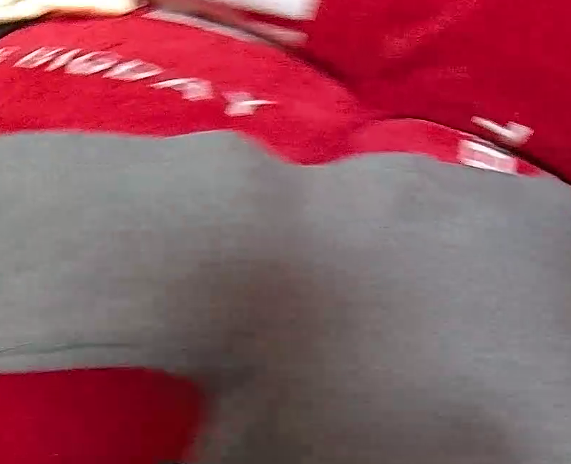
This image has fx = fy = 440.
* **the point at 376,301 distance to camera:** 16.9 cm
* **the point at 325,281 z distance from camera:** 17.3 cm
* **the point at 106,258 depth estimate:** 16.5 cm
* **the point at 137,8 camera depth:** 33.1 cm
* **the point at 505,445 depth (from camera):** 12.6 cm
